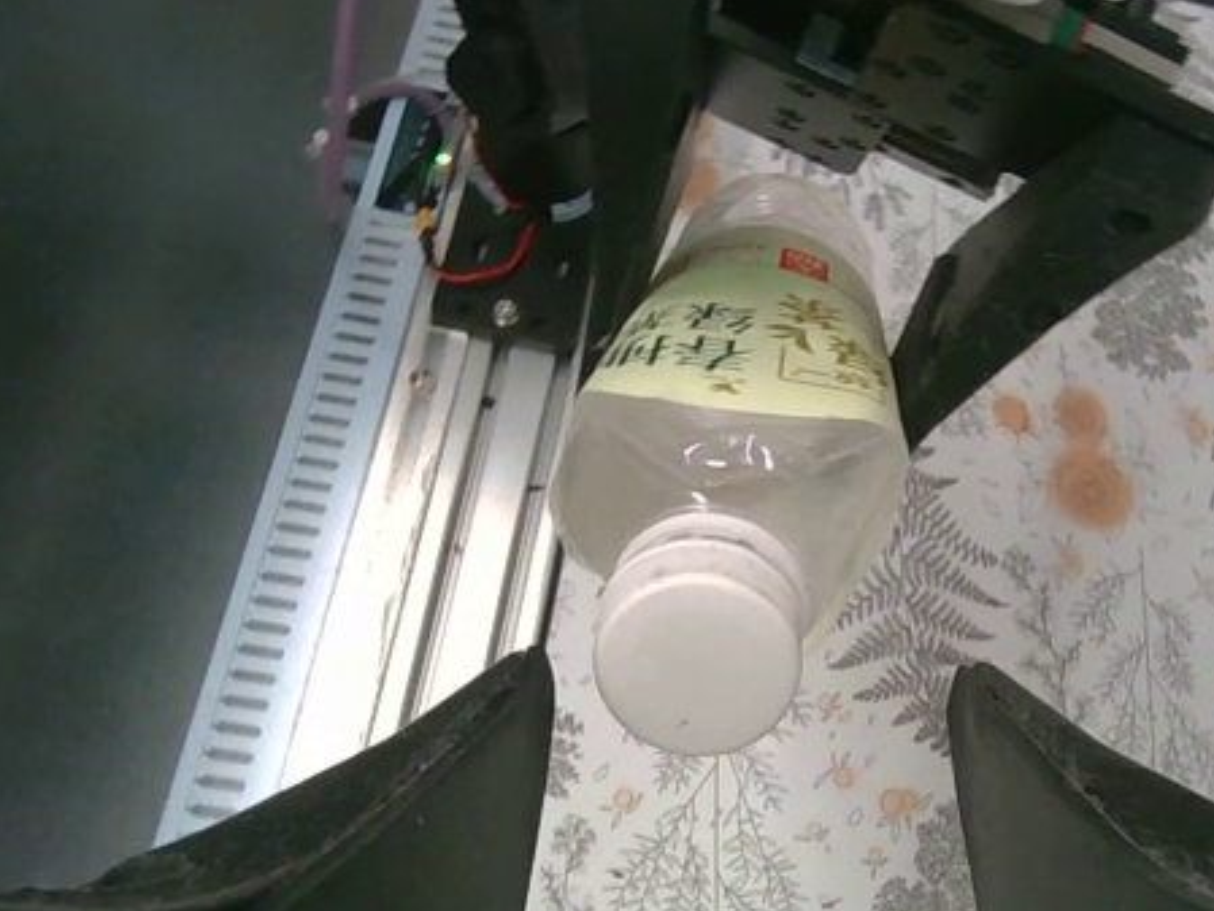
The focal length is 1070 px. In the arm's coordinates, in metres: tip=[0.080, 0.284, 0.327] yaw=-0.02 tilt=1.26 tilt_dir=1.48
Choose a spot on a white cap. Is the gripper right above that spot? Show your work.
White cap: pixel (698, 639)
Where the gripper would land: (746, 688)
Offset right in the image ≈ -0.007 m
Offset up in the image ≈ 0.006 m
Image right, in the arm's axes = (cos(yaw), sin(yaw)) = (cos(-0.02), sin(-0.02)) = (1.000, -0.020)
Image up, in the arm's axes = (-sin(yaw), cos(yaw)) = (0.020, 1.000)
Move = offset right × image right + offset up × image up = -0.007 × (1.000, -0.020) + 0.006 × (0.020, 1.000) = (-0.007, 0.006) m
Goal = tip + move = (0.080, 0.284) + (-0.007, 0.006) = (0.073, 0.290) m
Distance to move = √((-0.007)² + 0.006²) = 0.009 m
Lined up (within 0.02 m)? 0.009 < 0.02, so yes
